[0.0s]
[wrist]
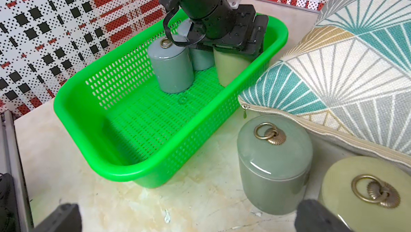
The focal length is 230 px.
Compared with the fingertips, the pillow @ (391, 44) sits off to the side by 20.8 centimeters to the right.
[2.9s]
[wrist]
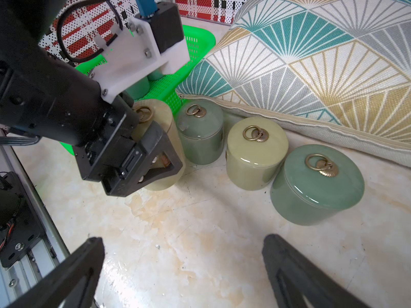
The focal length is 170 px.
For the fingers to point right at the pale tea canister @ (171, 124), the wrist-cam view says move up.
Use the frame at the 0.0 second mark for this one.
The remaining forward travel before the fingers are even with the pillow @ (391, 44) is 16.7 centimeters.
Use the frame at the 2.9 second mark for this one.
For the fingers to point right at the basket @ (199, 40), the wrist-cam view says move up.
